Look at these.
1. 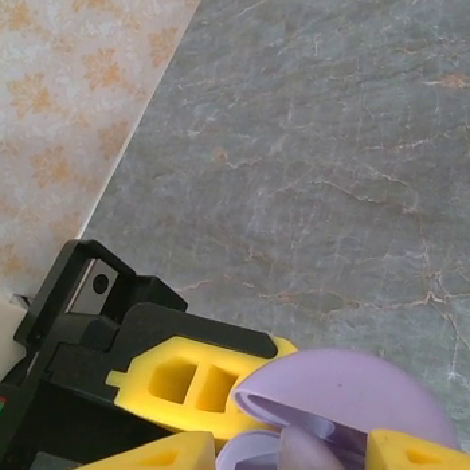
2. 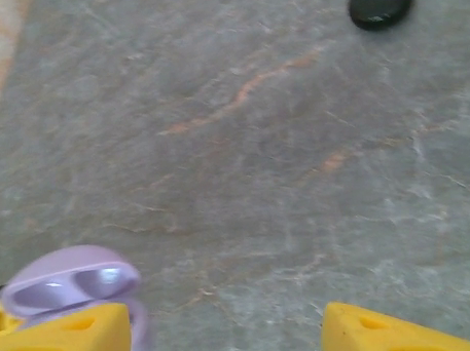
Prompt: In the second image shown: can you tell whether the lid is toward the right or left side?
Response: left

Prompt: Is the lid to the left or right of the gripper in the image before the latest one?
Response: right

